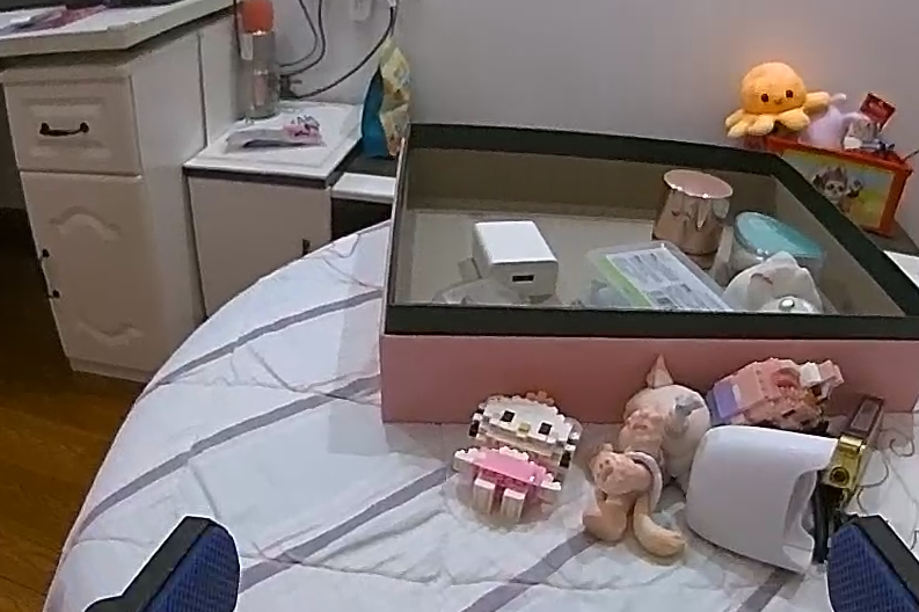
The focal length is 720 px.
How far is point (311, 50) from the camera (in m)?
1.446
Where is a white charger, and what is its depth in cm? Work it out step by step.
Pixel: (515, 252)
Edges: (473, 260), (556, 260)
Size in the image = 556 − 473 = 83 px
Real size ≈ 4.6 cm
Depth = focal length × real size / size in the image = 720 × 4.6 / 83 = 39.9 cm
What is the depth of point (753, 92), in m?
1.303
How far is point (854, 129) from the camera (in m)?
1.380
